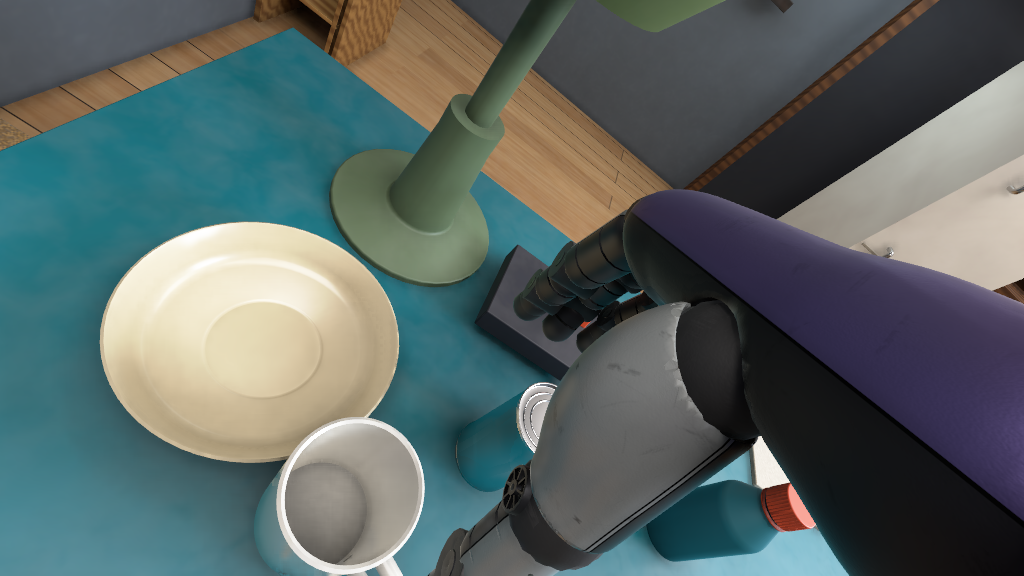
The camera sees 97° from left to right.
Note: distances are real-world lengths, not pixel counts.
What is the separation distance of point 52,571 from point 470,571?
0.871 feet

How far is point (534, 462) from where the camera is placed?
0.158m

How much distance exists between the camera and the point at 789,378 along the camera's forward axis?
0.314ft

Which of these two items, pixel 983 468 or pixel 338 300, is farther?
pixel 338 300

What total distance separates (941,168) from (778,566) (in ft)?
6.719

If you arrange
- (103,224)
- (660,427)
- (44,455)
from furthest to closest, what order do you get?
(103,224), (44,455), (660,427)

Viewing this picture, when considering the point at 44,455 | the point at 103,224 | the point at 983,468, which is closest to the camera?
the point at 983,468

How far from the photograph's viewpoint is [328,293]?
0.423 meters

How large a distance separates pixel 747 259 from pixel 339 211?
44.4cm

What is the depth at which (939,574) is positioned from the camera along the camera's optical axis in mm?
70

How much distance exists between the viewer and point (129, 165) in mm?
398

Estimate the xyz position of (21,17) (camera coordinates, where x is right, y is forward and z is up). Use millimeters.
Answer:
(-1070, 992, 590)

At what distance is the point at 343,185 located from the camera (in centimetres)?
50.3

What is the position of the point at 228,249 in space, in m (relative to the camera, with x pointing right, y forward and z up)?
(-0.238, 0.382, 0.032)

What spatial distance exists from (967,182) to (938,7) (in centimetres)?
95.3

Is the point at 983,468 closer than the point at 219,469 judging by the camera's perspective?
Yes

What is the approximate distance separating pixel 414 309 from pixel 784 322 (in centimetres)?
41.7

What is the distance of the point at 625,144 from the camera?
2902 millimetres

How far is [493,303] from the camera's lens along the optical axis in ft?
1.602

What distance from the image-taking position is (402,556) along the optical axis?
0.360 m

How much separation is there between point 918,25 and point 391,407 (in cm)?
292.5

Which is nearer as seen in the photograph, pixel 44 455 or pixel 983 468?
pixel 983 468

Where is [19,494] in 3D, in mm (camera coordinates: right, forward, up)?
(-290, 268, -122)
